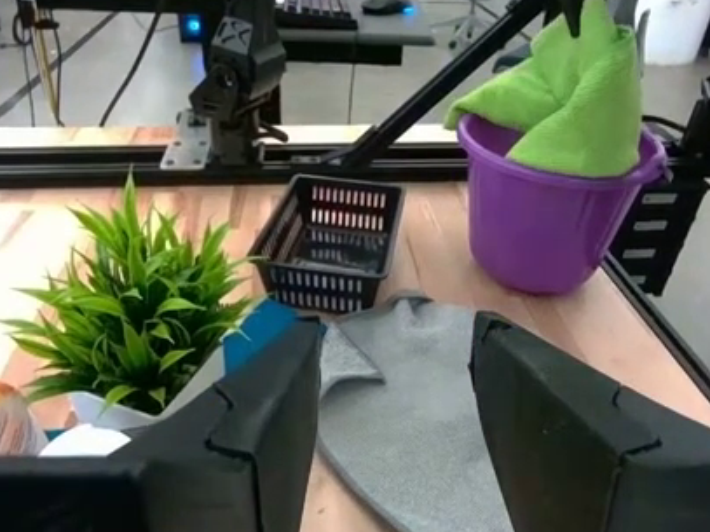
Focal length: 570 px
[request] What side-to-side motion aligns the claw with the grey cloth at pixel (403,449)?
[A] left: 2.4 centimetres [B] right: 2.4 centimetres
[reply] B
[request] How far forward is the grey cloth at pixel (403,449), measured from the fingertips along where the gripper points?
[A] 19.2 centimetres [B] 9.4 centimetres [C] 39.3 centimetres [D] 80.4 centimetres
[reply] A
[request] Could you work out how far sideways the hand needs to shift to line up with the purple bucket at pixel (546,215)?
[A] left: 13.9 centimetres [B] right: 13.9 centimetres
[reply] B
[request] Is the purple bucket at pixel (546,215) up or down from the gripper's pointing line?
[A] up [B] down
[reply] B
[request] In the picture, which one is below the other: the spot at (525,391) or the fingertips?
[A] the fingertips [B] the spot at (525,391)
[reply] B
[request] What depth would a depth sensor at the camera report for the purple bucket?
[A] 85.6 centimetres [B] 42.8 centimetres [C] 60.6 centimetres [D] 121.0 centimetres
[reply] B
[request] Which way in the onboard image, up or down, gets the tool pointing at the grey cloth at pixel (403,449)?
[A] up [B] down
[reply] B
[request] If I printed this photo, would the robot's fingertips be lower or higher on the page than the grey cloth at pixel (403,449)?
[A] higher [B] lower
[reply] A
